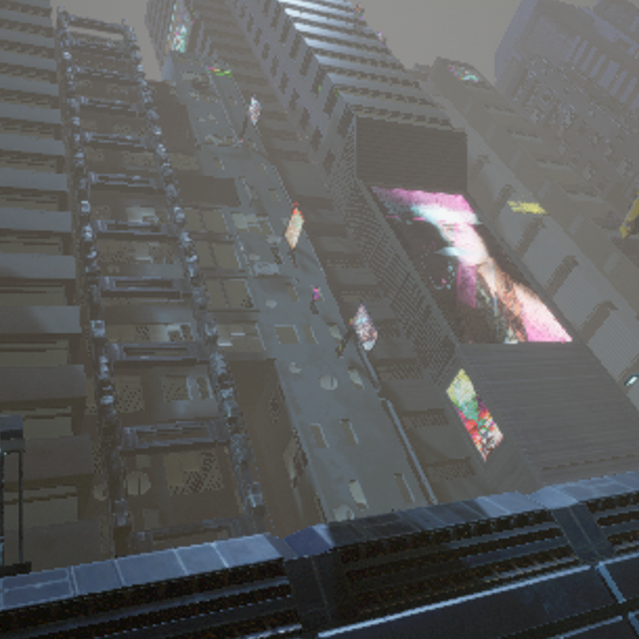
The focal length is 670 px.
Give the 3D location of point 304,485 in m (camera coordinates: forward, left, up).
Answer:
(29.30, 0.56, -6.85)

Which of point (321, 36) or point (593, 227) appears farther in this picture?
point (593, 227)

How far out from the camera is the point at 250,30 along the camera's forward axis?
6283cm

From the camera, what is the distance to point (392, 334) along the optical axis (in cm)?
3935

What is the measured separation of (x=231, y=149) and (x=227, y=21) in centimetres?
2816

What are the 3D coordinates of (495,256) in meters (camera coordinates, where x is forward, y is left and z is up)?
(45.05, -12.06, 4.45)

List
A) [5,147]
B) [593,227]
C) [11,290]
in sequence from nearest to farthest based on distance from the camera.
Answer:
[11,290], [5,147], [593,227]

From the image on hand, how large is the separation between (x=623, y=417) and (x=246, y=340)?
19.9m

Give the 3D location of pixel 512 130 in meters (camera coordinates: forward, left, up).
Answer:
(76.42, -22.83, 22.48)

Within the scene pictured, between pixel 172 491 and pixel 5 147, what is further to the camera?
pixel 5 147

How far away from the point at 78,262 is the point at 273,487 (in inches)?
556

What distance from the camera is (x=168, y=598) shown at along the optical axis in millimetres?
10746

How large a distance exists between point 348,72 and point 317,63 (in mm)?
2558

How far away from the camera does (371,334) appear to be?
38782mm

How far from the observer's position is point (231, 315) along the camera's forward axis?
33301mm

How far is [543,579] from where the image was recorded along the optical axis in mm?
12453

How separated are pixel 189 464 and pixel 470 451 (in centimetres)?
1389

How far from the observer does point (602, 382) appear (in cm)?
3648

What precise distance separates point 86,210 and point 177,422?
1250 cm

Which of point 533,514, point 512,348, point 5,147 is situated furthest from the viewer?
point 512,348

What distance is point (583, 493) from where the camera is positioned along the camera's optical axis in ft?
50.0

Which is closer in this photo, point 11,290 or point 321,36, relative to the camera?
point 11,290

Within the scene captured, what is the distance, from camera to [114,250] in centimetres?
3404
